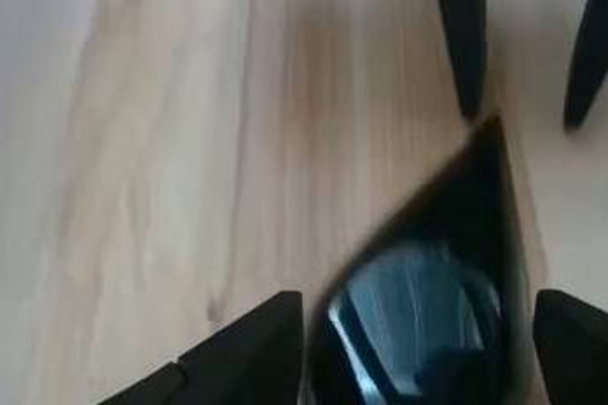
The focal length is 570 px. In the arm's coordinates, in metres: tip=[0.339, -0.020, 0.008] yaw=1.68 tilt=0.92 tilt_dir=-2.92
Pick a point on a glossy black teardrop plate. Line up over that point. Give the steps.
Glossy black teardrop plate: pixel (414, 363)
Going straight down, the gripper lands at: (425, 335)
Error right in the image ~ -0.003 m
Error up in the image ~ -0.006 m
Image right, in the arm's axes = (cos(yaw), sin(yaw)) = (cos(1.68), sin(1.68)) = (-0.109, 0.994)
Image up, in the arm's axes = (-sin(yaw), cos(yaw)) = (-0.994, -0.109)
Move = error right * image right + error up * image up = -0.003 * (-0.109, 0.994) + (-0.006) * (-0.994, -0.109) = (0.006, -0.002) m
Target = tip + move = (0.339, -0.020) + (0.006, -0.002) = (0.345, -0.022) m
Length of the move = sqrt(0.006**2 + (-0.002)**2) = 0.006 m
Lined up before the move (within 0.02 m)? 0.006 < 0.02, so yes
